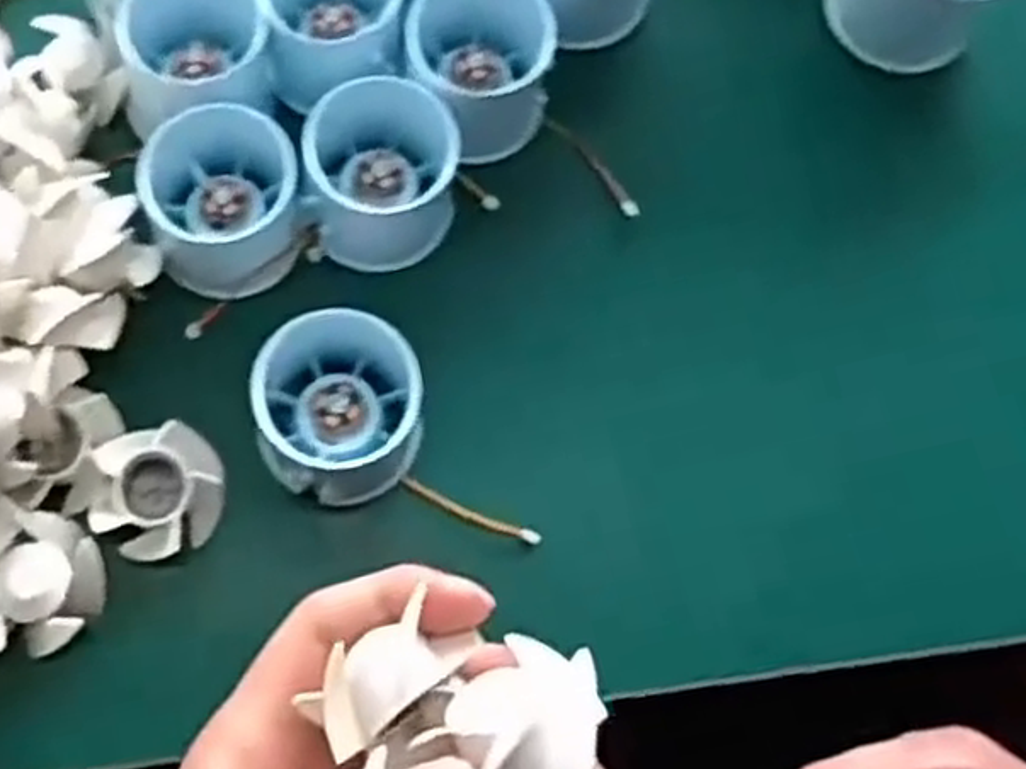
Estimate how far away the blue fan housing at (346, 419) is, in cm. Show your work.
Edges: (335, 307), (335, 508)
True size ≈ 6.7 cm
Size in the image = 508 − 307 = 201 px
Focal length ≈ 1160 px
Depth = focal length × true size ÷ size in the image = 1160 × 6.7 ÷ 201 = 38.7 cm
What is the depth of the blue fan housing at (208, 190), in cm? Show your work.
Edges: (218, 103), (218, 301)
True size ≈ 7.0 cm
Size in the image = 301 − 103 = 198 px
Depth = focal length × true size ÷ size in the image = 1160 × 7.0 ÷ 198 = 41.0 cm
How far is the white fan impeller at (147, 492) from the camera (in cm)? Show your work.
Edges: (167, 421), (167, 560)
True size ≈ 4.6 cm
Size in the image = 560 − 421 = 139 px
Depth = focal length × true size ÷ size in the image = 1160 × 4.6 ÷ 139 = 38.4 cm
